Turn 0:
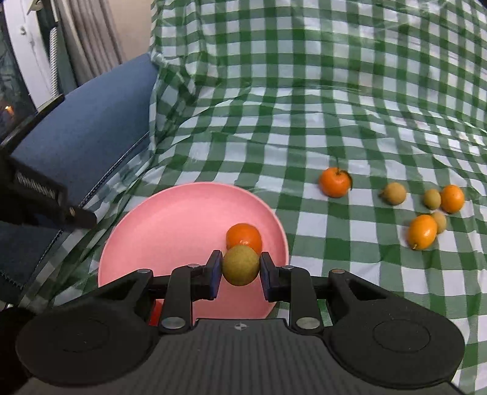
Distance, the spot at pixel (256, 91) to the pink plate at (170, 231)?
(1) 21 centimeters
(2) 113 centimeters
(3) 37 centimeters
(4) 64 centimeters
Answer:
3
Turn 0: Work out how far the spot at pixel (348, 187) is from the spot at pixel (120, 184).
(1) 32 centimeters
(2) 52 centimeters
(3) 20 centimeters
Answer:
1
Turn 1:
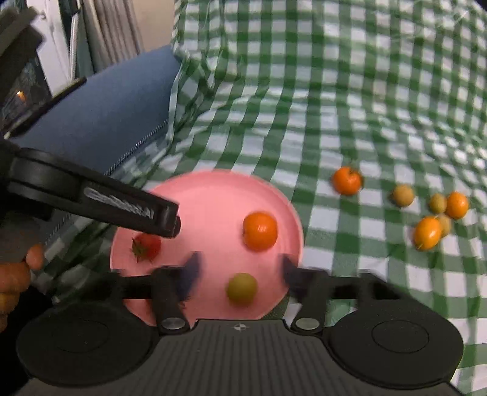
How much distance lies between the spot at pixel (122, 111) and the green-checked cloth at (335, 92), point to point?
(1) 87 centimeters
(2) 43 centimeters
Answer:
2
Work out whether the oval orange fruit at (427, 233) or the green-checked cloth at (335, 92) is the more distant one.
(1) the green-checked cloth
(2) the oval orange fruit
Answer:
1
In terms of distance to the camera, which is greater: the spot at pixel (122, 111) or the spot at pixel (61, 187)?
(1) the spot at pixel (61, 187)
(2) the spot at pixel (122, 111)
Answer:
2
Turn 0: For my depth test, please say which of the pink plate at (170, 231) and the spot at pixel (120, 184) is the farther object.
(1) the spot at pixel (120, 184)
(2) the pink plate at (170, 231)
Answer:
1
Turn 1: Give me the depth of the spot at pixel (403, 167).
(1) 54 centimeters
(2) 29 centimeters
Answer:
2
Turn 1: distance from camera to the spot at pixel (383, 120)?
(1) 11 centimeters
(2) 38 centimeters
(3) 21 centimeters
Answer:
2
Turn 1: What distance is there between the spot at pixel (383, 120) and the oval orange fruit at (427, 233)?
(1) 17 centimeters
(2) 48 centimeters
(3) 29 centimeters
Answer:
3
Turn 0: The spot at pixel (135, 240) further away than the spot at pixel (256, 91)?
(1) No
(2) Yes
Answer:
1
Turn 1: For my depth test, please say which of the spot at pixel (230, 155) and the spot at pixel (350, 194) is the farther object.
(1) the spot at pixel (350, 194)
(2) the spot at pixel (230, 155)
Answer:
2
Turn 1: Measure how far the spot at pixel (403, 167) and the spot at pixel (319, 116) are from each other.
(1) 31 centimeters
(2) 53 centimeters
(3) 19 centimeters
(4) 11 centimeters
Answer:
3
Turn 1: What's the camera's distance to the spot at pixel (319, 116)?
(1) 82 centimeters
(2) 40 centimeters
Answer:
2
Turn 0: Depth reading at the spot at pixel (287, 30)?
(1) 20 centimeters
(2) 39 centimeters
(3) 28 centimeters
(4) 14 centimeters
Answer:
2
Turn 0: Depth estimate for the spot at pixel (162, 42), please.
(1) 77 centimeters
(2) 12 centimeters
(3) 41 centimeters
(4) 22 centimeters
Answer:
3
